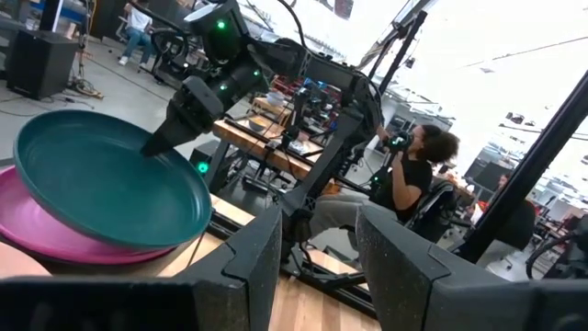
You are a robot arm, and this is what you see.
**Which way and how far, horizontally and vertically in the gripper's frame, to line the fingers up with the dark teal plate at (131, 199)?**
The gripper should go 0.220 m to the left and 0.110 m down.

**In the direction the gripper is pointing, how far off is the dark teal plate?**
About 0.243 m along the axis.

